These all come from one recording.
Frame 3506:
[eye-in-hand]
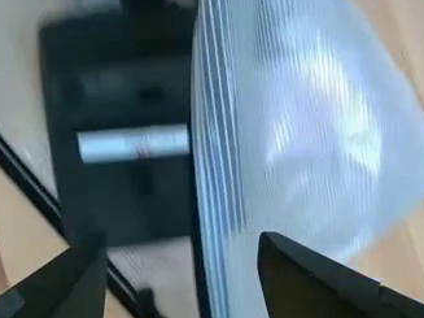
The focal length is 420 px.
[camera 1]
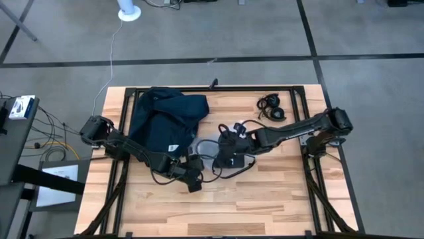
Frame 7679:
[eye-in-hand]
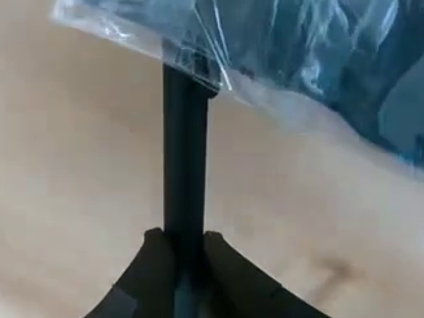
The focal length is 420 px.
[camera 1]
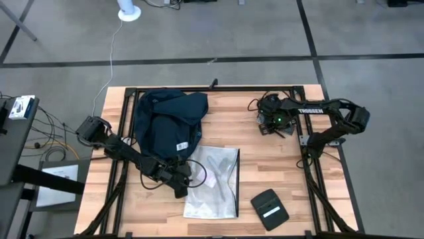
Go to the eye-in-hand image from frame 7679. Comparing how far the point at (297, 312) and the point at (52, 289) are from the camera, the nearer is the point at (297, 312).
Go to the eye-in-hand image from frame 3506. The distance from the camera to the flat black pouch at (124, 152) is 25.9 centimeters.
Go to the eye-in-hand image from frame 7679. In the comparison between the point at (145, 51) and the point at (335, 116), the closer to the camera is the point at (145, 51).
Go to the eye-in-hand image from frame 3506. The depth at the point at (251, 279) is 27.6 centimeters.
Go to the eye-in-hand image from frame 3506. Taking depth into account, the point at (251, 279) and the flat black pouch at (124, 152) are 11.6 centimeters apart.
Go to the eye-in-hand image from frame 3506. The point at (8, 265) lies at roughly 23.9 centimeters from the camera.
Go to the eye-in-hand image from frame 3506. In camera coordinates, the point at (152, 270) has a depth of 26.1 centimeters.
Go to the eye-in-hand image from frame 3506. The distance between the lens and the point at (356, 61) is 31.6 centimeters.
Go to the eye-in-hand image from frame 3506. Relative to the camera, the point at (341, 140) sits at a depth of 30.4 centimeters.
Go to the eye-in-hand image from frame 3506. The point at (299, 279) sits 8.6 centimeters from the camera.
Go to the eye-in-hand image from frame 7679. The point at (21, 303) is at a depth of 14.9 centimeters.
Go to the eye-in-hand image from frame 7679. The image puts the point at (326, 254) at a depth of 16.2 centimeters.
